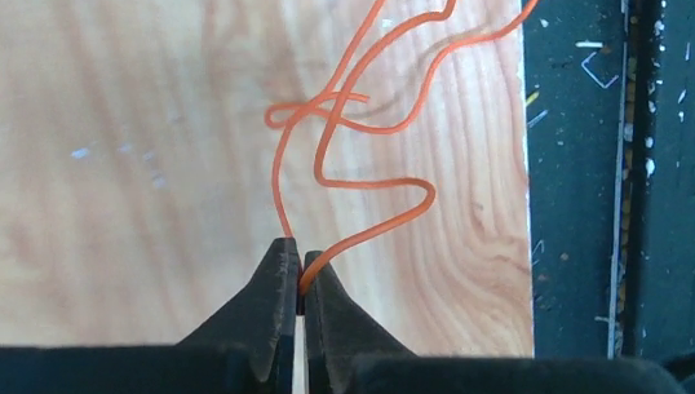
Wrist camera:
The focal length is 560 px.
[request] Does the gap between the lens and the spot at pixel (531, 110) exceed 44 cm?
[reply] No
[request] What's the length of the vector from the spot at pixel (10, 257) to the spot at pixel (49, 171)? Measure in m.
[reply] 0.038 m
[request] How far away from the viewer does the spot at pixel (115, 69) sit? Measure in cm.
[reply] 15.9 cm
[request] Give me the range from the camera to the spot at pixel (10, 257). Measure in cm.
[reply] 18.4 cm
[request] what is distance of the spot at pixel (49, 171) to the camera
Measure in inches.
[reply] 6.8 in
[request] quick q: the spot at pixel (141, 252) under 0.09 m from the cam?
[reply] No
